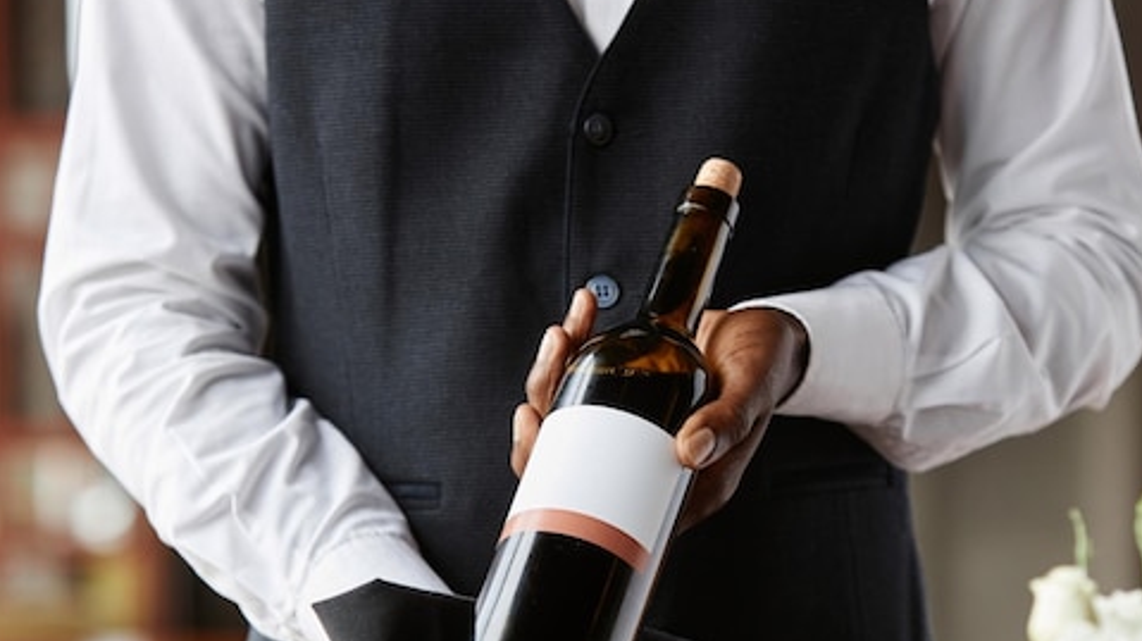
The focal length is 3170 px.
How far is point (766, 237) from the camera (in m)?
1.81
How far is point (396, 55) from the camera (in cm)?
177.5
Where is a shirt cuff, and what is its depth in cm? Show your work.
Position in the image: (845, 353)
Edge pixels: (823, 291), (869, 422)
Size in pixels = √((869 − 823)² + (422 − 291)²) = 139 px
Physical size ≈ 7.7 cm
Depth = focal length × physical size ÷ size in pixels = 3170 × 7.7 ÷ 139 = 175.6 cm
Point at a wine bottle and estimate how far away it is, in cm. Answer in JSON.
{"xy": [599, 489], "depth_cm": 148.6}
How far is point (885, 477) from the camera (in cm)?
188.8
